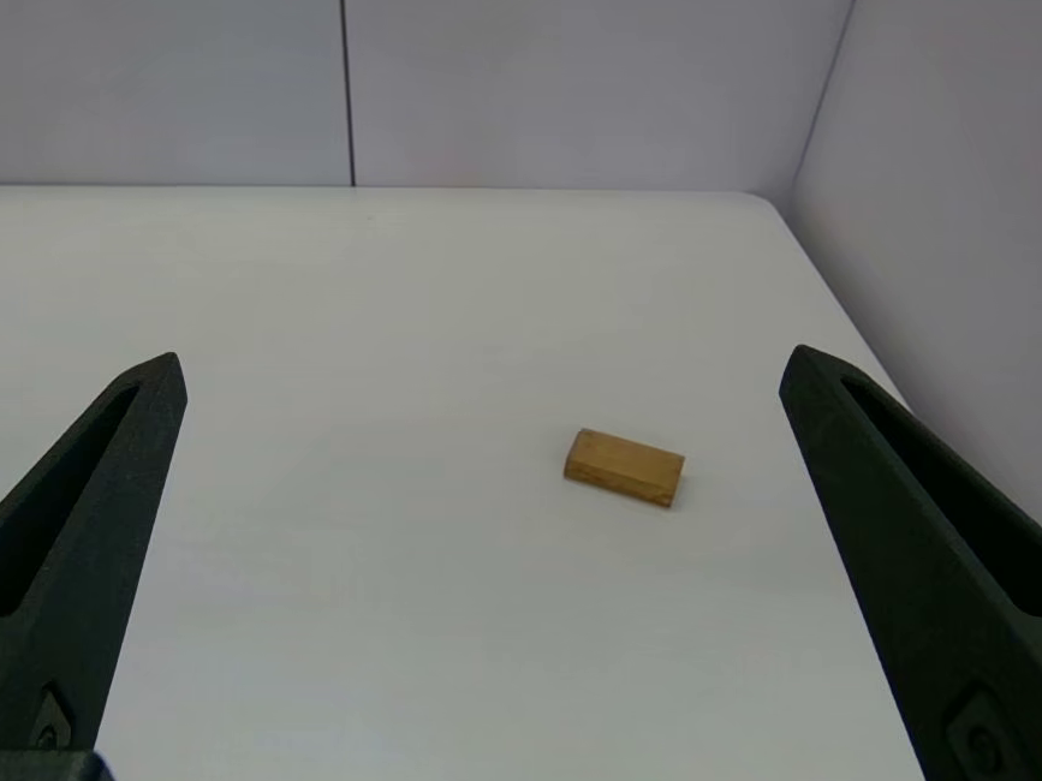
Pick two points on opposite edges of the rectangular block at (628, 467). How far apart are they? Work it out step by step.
Physical size ≈ 5.9 cm
Edge pixels: (569, 450), (679, 483)
Size in pixels = √((679 − 569)² + (483 − 450)²) = 115 px
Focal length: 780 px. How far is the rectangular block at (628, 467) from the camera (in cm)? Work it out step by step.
Distance = focal length × physical size / size in pixels = 780 × 5.9 / 115 = 40.0 cm
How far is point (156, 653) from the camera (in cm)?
34.8
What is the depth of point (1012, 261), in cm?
41.5
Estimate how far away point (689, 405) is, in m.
0.474
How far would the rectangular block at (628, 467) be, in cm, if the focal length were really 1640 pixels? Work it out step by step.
Distance = focal length × physical size / size in pixels = 1640 × 5.9 / 115 = 84.1 cm
